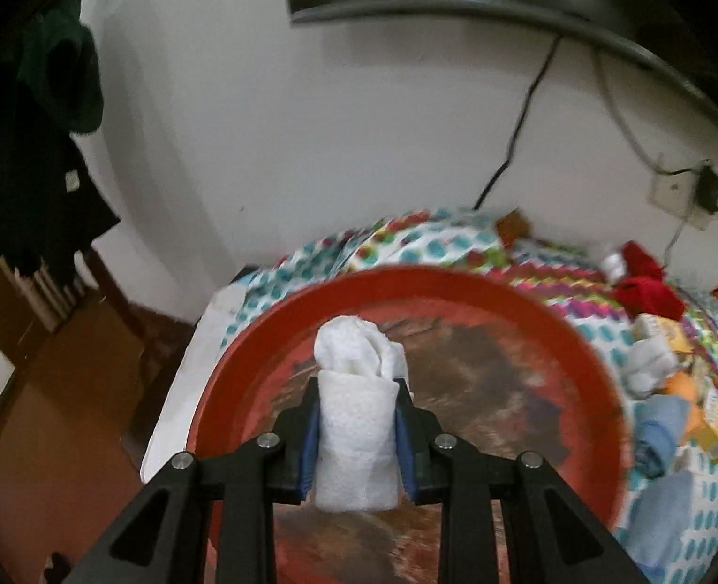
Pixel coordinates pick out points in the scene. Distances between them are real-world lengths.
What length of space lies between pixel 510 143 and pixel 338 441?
401mm

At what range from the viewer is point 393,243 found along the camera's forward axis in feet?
1.146

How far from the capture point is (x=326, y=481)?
3.49 inches

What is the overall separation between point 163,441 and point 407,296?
41.6 cm

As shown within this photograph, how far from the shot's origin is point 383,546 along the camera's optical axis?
129 millimetres

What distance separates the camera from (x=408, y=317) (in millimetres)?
281

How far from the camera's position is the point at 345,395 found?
0.109 meters

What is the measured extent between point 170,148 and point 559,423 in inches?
31.53

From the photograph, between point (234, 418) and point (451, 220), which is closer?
point (234, 418)

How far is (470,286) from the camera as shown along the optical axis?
27.2 cm

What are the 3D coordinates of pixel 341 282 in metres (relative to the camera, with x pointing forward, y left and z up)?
(0.278, 0.017, 0.009)

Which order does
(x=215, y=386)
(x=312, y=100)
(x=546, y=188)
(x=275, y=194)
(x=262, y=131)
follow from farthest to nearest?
(x=275, y=194), (x=262, y=131), (x=312, y=100), (x=546, y=188), (x=215, y=386)

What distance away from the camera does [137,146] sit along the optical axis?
50.9 centimetres

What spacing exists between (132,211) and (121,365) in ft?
2.603

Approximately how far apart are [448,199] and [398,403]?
37.4 cm

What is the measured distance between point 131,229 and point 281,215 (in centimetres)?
68.3

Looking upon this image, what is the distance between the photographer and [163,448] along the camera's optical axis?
12.45 inches

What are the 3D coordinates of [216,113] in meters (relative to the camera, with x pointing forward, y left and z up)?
(0.414, 0.262, 0.337)

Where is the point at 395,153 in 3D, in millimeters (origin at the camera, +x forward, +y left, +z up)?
(390, -53, 204)

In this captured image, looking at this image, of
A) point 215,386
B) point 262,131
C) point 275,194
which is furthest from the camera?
point 275,194

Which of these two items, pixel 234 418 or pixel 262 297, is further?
pixel 262 297

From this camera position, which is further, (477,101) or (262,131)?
(262,131)

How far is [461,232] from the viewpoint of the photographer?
34.3 centimetres
